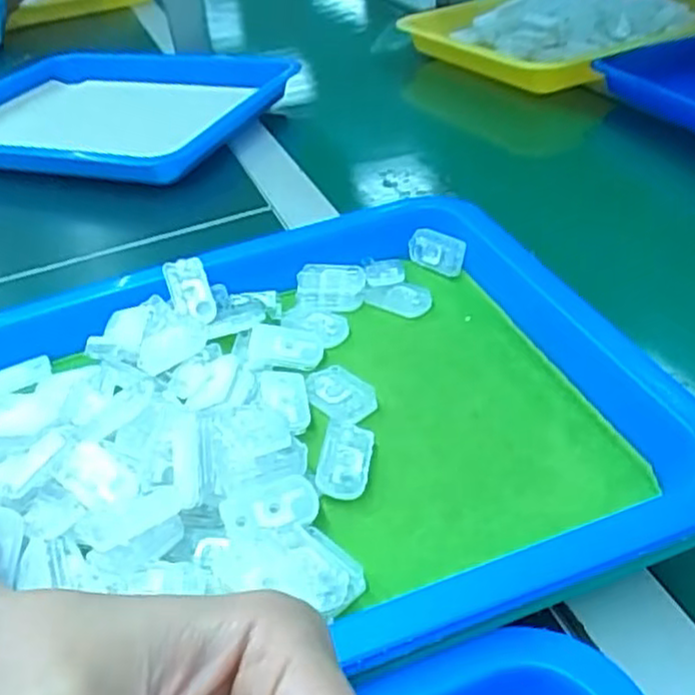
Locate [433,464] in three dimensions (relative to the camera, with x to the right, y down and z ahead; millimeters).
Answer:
(37, 50, 312)

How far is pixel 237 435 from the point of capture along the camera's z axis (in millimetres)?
301

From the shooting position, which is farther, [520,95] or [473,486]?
[520,95]

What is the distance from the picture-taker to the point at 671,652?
0.829ft

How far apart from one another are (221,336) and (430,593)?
0.197 metres

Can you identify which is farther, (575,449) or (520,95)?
(520,95)

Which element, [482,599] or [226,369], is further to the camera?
[226,369]

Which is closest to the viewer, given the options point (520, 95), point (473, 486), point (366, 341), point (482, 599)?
point (482, 599)

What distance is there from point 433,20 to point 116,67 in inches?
14.82

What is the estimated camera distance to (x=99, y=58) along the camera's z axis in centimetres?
84.1

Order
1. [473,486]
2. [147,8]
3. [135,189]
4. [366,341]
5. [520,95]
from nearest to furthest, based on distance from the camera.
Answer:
[473,486], [366,341], [135,189], [520,95], [147,8]

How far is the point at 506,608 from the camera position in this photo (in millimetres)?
227

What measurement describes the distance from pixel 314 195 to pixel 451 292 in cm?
26.0

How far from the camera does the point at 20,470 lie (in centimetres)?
30.7

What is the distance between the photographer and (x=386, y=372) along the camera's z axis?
36.1 centimetres

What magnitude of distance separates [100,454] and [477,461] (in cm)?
16.0

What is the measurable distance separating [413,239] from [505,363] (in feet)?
0.358

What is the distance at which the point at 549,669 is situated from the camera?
219 millimetres

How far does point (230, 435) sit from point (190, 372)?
0.053m

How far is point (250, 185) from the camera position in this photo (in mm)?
606

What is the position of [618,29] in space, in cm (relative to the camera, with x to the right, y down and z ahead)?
(27.7, -32.5, 73.8)

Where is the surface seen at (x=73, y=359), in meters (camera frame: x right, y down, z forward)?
(-0.146, 0.006, 0.386)

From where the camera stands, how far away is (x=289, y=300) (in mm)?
405
